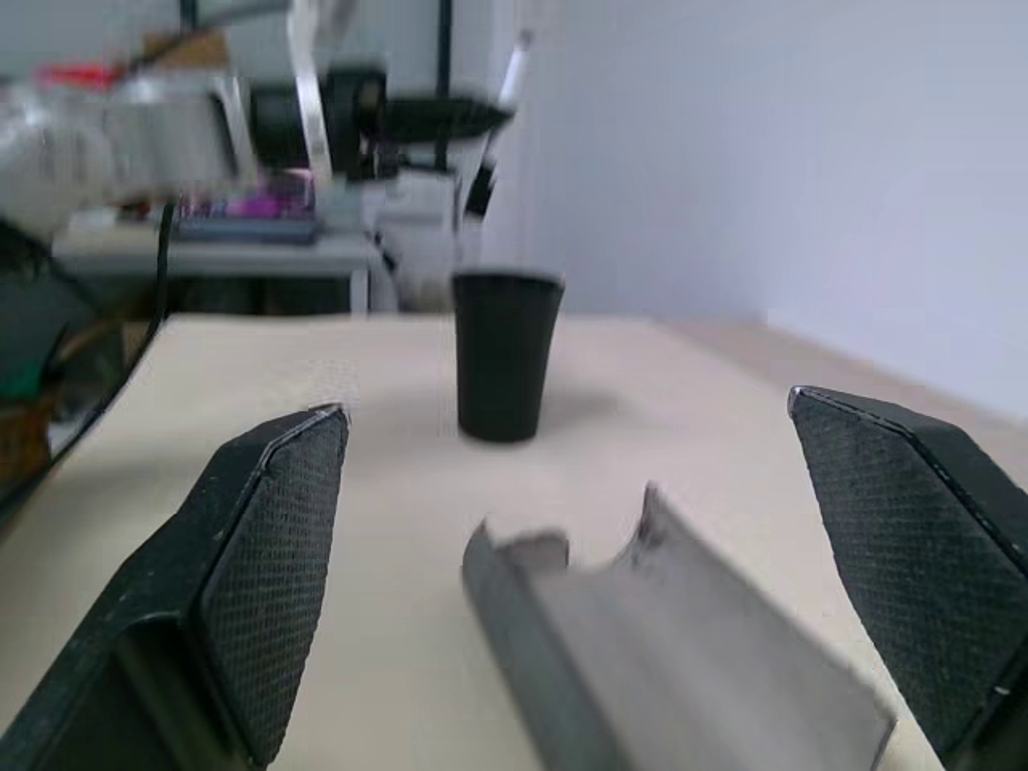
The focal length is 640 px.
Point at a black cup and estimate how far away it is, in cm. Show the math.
Location: (501, 384)
Edge pixels: (458, 357), (548, 357)
Apparent size = 548 - 458 = 90 px
Actual size ≈ 6.5 cm
Depth = focal length × actual size / apparent size = 640 × 6.5 / 90 = 46.2 cm
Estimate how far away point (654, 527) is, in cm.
31.1
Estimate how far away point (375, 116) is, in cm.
34.1
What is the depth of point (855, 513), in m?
0.08
